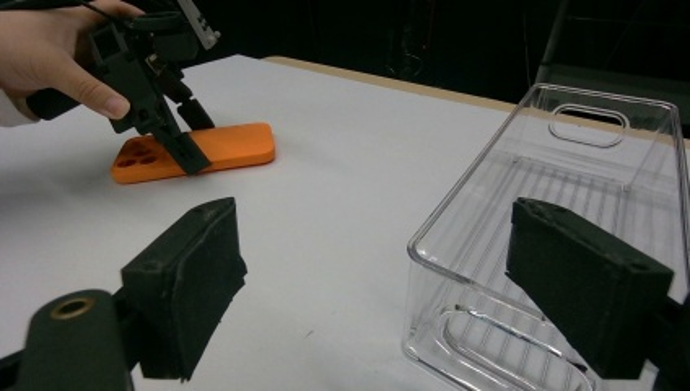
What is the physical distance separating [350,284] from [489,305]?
0.109m

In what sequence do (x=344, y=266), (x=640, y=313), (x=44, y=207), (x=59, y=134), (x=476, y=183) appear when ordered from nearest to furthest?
(x=640, y=313), (x=476, y=183), (x=344, y=266), (x=44, y=207), (x=59, y=134)

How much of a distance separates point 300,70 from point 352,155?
30.8 cm

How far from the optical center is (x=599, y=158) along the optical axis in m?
0.313

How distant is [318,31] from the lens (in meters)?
1.636

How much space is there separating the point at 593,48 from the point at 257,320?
6.096ft

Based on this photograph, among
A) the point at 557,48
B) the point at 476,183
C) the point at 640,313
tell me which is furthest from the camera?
the point at 557,48

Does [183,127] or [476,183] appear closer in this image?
[476,183]

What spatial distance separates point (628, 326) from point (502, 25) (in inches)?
71.95

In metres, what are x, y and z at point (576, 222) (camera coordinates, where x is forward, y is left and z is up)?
(0.080, -0.053, -0.006)

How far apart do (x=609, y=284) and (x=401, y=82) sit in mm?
587

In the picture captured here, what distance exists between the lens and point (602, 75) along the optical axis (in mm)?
1418

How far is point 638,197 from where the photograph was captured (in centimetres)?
29.2

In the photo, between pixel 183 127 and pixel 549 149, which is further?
pixel 183 127

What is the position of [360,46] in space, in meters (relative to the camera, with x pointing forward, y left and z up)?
(1.667, -0.076, 0.700)

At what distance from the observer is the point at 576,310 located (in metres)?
0.075

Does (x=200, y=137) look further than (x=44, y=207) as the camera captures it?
Yes

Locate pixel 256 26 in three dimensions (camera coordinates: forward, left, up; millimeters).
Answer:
(1430, 358, 681)

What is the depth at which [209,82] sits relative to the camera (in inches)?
22.21

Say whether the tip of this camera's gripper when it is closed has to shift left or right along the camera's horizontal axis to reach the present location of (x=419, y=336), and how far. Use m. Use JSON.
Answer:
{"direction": "right", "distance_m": 0.029}

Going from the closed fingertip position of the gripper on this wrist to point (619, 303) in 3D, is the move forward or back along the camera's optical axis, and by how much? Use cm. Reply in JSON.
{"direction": "back", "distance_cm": 4.8}

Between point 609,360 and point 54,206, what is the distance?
0.380 meters

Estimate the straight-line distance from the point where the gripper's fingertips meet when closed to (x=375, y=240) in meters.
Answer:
0.151

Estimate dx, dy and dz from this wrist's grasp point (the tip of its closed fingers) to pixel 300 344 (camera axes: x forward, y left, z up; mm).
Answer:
(81, 33, -76)

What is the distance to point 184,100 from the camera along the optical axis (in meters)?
0.367

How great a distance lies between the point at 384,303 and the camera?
21.4 centimetres

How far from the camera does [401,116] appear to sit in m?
0.443
